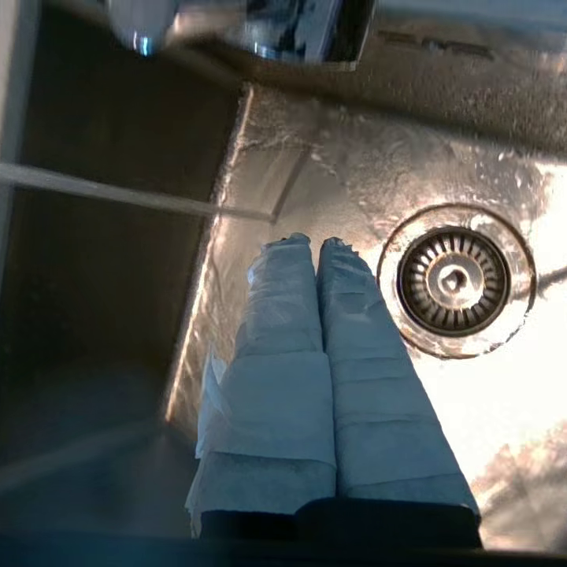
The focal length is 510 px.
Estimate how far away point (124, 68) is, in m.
0.380
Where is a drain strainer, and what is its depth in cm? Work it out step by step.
Location: (454, 276)
Opposite edges: (423, 211), (492, 349)
Size in the image = √((492 - 423)² + (349 - 211)²) = 154 px
Physical size ≈ 11.7 cm
Distance = focal length · physical size / size in the image = 510 · 11.7 / 154 = 38.7 cm
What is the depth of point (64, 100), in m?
0.355
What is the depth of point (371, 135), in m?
0.419
